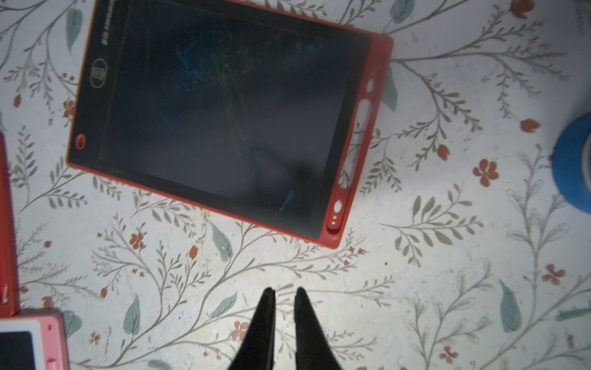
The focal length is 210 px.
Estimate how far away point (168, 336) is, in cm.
16.6
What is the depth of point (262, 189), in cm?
15.3
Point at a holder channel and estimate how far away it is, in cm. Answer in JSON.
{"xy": [359, 128], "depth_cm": 14.9}
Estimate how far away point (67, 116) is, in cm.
16.7
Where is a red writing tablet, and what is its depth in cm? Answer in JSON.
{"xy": [220, 118], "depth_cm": 15.3}
